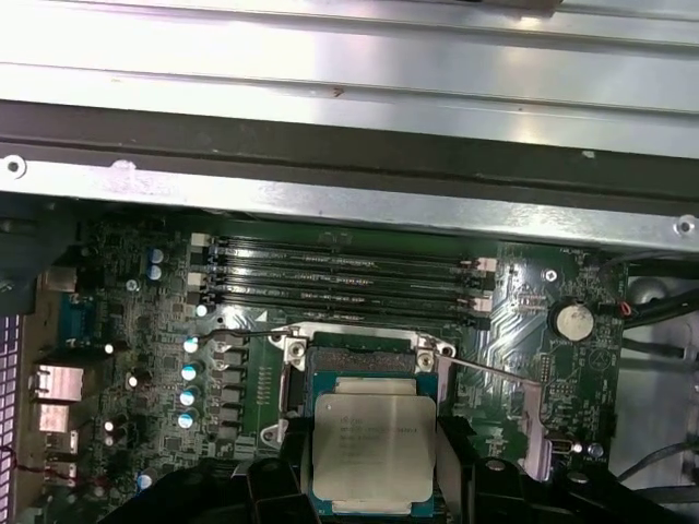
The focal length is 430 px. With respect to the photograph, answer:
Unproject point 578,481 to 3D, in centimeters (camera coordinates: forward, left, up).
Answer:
(10.4, -5.6, -5.2)

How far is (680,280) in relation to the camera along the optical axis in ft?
0.821

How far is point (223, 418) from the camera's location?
23.6 cm

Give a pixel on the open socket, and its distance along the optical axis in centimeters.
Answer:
(362, 359), 23.6 centimeters

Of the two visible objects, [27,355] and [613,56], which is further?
[613,56]

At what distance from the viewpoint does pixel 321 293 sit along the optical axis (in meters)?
0.238

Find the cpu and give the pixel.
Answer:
[372,443]

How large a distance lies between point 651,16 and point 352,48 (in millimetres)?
178

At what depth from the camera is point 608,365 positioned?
23.9 centimetres

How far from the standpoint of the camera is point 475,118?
26.4 cm

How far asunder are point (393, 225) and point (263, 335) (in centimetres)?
16.4

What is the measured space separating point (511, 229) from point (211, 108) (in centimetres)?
23.2

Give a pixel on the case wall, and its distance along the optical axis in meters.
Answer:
[351,187], 0.088 meters

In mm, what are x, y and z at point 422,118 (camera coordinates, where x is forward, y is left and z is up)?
(266, -46, 92)

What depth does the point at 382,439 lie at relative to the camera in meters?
0.151

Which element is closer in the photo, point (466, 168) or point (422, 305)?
point (466, 168)

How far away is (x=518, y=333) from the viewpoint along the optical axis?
239 mm

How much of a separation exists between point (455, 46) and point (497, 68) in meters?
0.028

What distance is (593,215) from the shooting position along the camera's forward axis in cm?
8.8

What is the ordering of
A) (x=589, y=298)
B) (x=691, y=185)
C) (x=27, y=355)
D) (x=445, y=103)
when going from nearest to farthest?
(x=691, y=185), (x=27, y=355), (x=589, y=298), (x=445, y=103)
